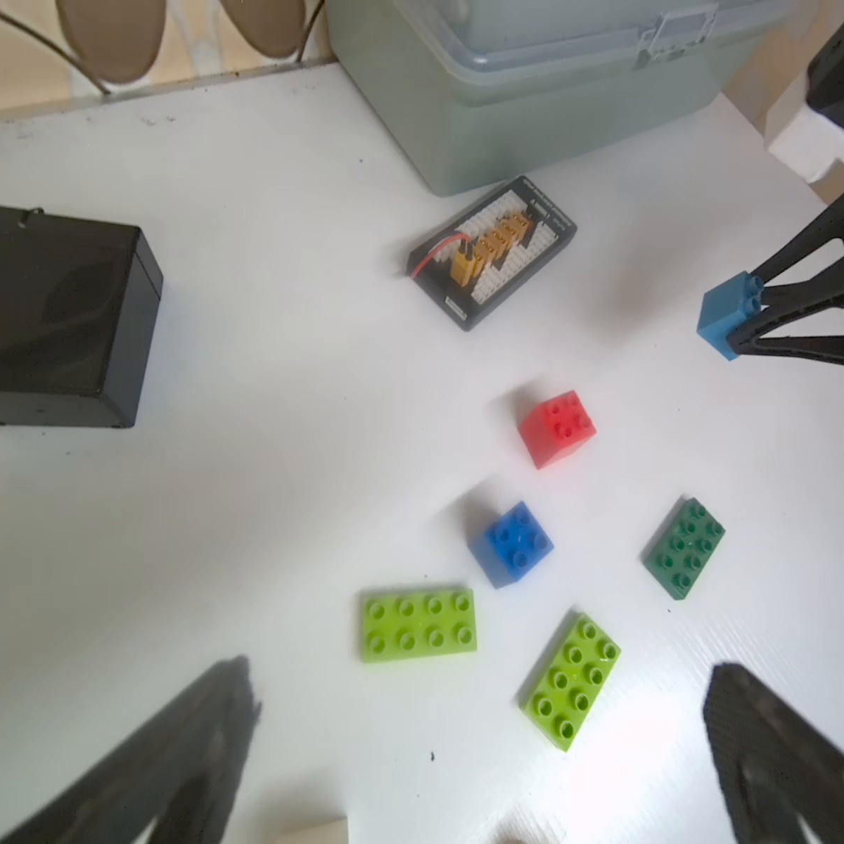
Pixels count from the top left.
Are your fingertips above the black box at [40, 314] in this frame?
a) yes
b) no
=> b
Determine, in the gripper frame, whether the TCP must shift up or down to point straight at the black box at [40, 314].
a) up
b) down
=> a
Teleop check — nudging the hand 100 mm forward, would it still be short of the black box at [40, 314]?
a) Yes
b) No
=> a
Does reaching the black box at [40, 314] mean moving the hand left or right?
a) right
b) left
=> b
